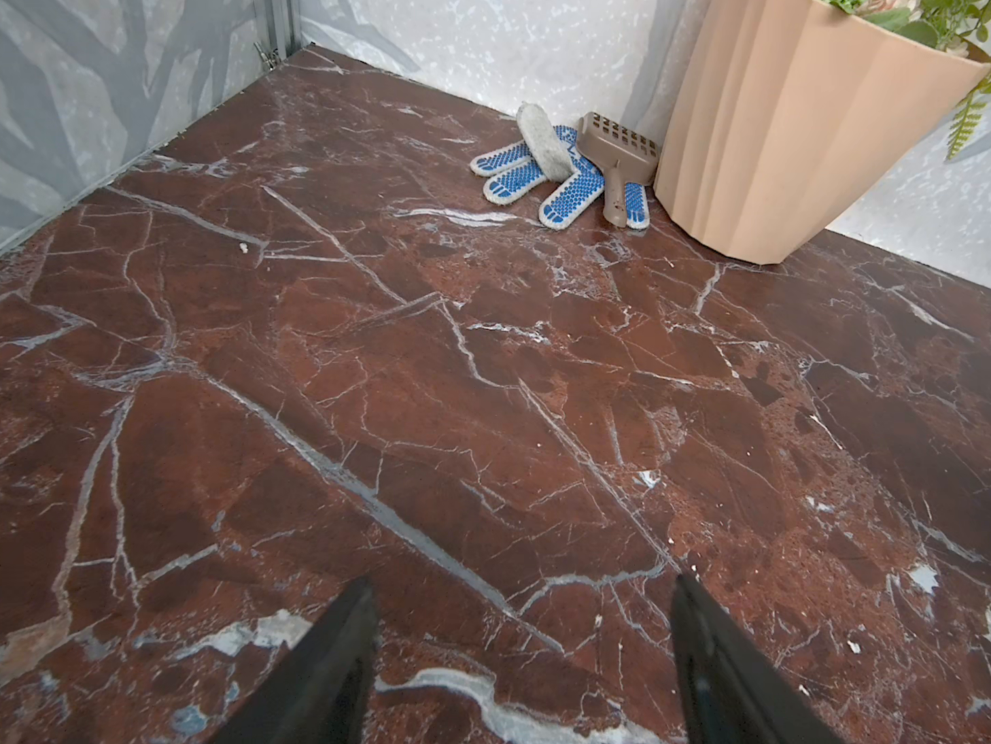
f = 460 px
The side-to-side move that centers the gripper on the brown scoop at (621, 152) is 104 millimeters to the right.
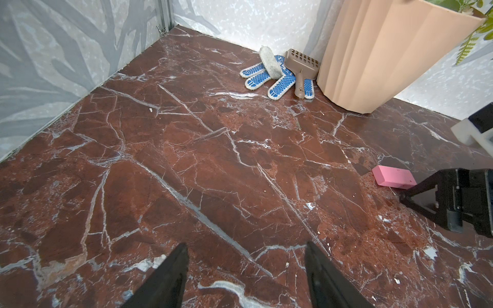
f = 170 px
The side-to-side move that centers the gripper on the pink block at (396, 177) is 247 millimeters to the right.
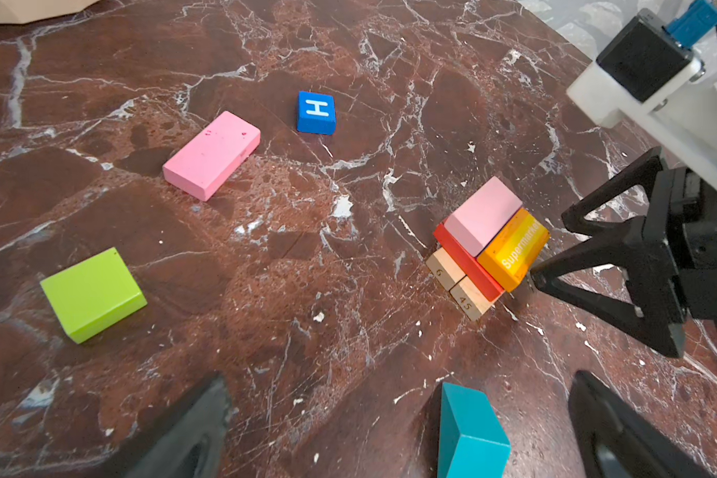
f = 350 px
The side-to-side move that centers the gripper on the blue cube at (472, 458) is 38 millimeters to the right.
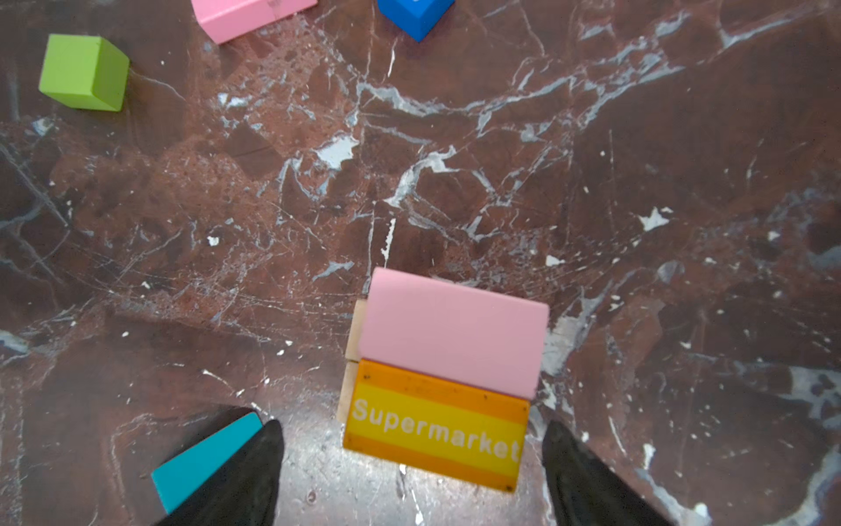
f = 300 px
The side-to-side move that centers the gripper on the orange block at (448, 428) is 13 millimeters to the right.
